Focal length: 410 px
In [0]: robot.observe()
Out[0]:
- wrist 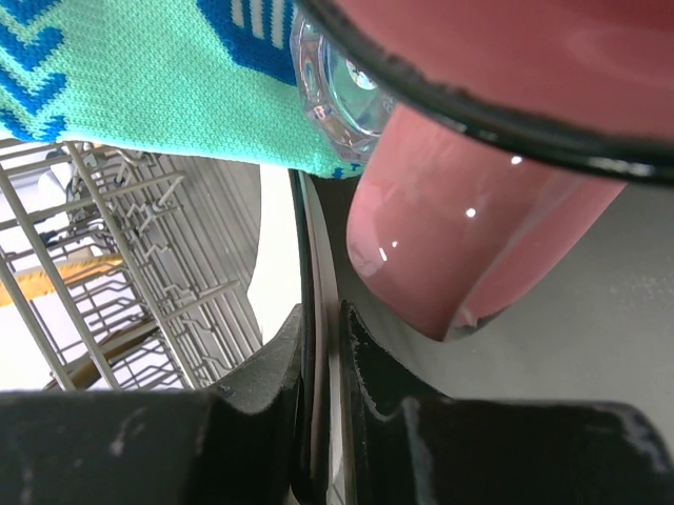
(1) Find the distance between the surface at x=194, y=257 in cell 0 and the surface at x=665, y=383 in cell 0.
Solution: 38.0 cm.
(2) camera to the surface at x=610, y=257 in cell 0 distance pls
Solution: 13.7 cm.
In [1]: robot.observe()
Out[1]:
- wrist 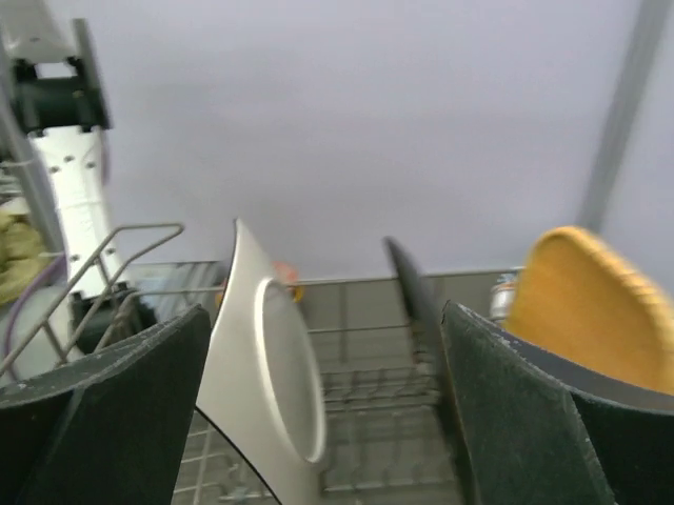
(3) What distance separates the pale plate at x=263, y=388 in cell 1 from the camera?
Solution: 27.2 cm.
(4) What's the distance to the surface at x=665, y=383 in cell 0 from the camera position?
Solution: 14.0 cm.
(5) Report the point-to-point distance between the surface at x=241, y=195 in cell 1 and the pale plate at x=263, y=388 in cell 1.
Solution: 53.5 cm.
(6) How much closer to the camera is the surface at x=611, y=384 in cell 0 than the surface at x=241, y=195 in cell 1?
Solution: 59.8 cm.
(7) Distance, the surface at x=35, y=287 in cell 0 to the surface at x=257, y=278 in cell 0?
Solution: 39.2 cm.
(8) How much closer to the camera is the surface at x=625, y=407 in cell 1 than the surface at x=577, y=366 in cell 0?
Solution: 10.1 cm.
